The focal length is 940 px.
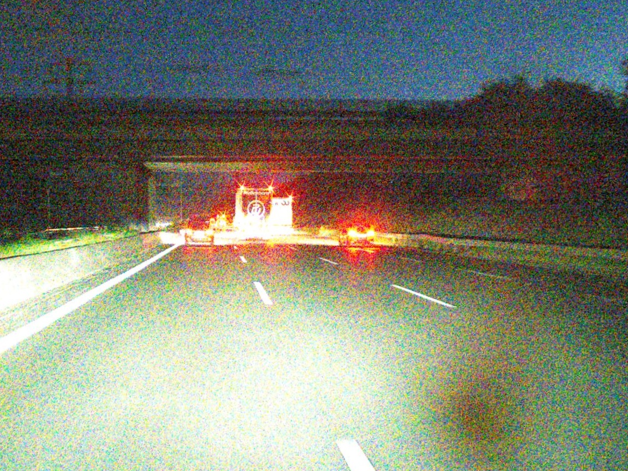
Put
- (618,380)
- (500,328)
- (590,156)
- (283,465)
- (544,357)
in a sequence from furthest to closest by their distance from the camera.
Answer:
(590,156)
(500,328)
(544,357)
(618,380)
(283,465)

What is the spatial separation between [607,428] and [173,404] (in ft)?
11.5

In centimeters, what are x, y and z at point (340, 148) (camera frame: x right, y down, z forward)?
(139, -446, 5119)

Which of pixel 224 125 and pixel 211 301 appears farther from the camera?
pixel 224 125

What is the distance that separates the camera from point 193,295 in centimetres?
1990

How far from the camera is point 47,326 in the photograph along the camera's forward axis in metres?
13.8

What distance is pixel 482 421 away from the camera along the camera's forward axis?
7691mm

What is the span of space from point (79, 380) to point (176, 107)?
39282mm

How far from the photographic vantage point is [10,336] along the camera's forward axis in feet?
41.1

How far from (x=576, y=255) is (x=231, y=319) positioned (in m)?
24.6

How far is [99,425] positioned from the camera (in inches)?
285

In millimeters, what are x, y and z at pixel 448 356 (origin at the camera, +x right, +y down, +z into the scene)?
(1589, 1372, 11470)

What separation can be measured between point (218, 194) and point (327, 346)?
61.0 m

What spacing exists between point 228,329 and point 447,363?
13.6ft

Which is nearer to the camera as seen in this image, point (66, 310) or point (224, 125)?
point (66, 310)

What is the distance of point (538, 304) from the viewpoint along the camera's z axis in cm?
1875

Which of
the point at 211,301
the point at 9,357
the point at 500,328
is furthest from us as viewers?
the point at 211,301

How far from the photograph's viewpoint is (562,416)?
7.91 meters

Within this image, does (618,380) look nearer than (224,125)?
Yes

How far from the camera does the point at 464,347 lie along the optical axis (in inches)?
479

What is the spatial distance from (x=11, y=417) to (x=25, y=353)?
374 cm

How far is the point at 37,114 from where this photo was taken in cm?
4694

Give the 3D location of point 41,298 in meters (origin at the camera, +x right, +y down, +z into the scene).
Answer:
(-5.48, 1.22, 18.62)
